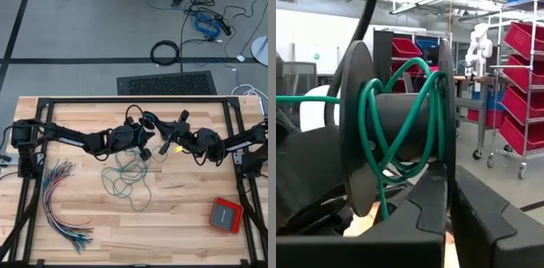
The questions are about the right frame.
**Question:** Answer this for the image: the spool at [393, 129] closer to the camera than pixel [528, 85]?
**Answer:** yes

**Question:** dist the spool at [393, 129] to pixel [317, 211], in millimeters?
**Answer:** approx. 64 millimeters

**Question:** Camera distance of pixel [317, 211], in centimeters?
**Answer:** approx. 15.0 centimeters

